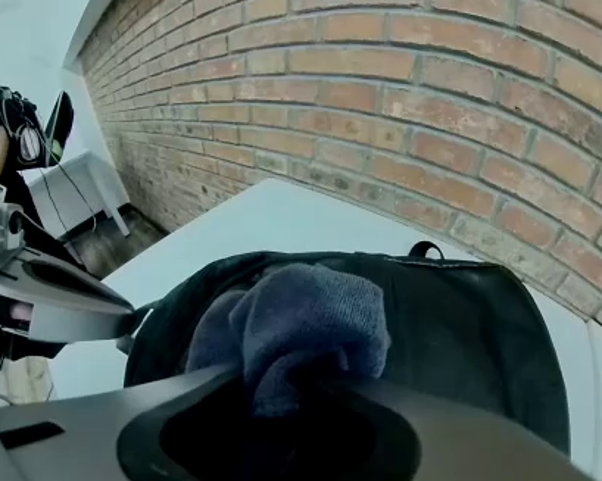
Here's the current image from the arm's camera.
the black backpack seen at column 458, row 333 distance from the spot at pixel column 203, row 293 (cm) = 21.2
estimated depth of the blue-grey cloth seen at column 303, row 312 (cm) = 9.0
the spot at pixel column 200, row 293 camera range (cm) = 19.7
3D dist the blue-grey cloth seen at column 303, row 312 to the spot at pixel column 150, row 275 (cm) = 33.0
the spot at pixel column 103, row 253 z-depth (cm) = 135.5
